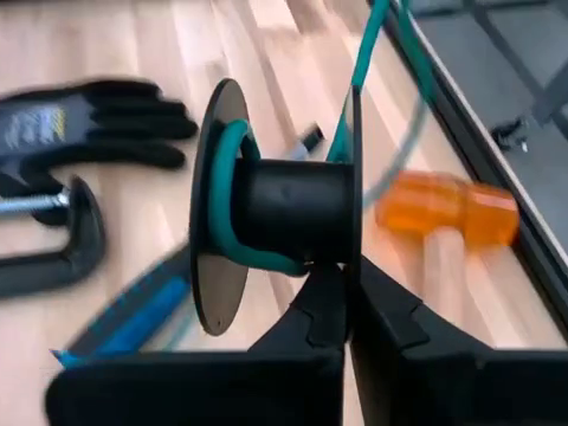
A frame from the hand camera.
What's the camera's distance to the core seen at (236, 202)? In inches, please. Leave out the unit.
4.2
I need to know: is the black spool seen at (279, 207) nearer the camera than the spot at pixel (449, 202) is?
yes
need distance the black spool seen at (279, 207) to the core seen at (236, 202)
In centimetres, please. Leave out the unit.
1.2
